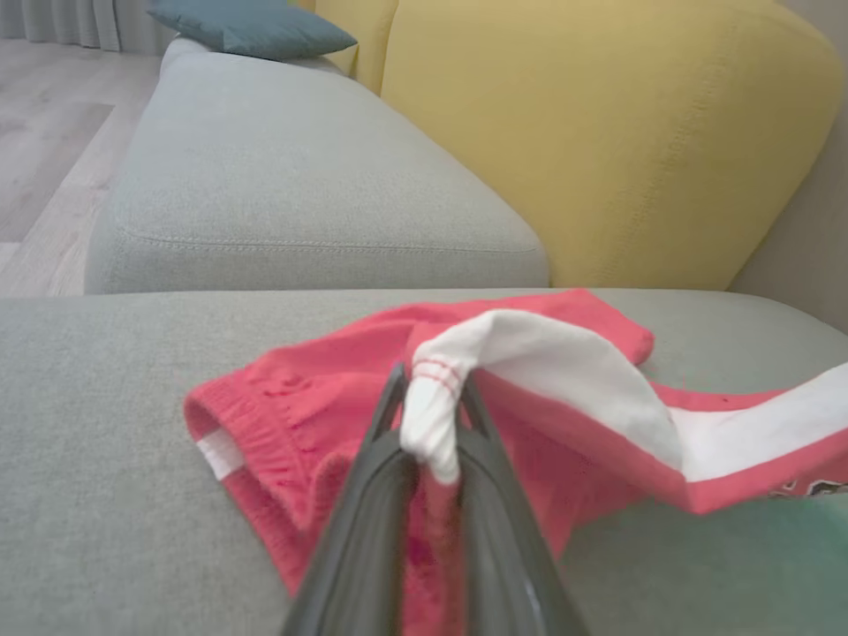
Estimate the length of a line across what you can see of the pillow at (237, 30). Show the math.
Physical size ≈ 50.9 cm
Edges: (176, 30), (342, 30)
Size in pixels = 342 - 176 = 166 px
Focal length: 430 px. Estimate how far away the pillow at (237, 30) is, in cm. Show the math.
Depth = focal length * physical size / size in pixels = 430 * 50.9 / 166 = 131.8 cm
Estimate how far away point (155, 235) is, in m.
0.413
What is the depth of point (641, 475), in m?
0.139
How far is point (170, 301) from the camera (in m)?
0.286
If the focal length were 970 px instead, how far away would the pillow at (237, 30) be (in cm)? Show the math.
Depth = focal length * physical size / size in pixels = 970 * 50.9 / 166 = 297.4 cm
